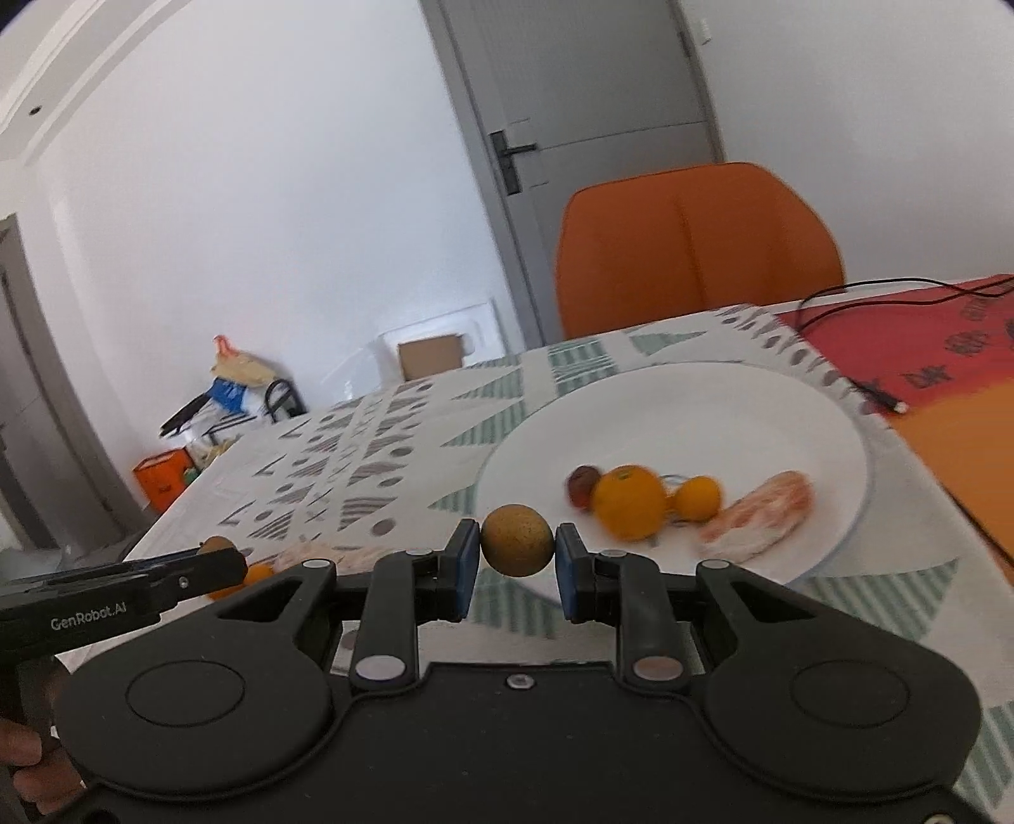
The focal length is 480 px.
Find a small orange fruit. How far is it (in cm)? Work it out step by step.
Pixel: (628, 499)
Edges: (628, 465), (628, 540)
Span in the image = 540 − 465 = 75 px
True span ≈ 3.7 cm
Distance from the camera = focal length × true span / span in the image = 480 × 3.7 / 75 = 23.7 cm
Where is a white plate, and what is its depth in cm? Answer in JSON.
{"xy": [737, 424], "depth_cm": 26.9}
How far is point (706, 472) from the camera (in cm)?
25.7
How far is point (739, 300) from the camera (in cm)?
69.7
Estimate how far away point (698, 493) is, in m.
0.218
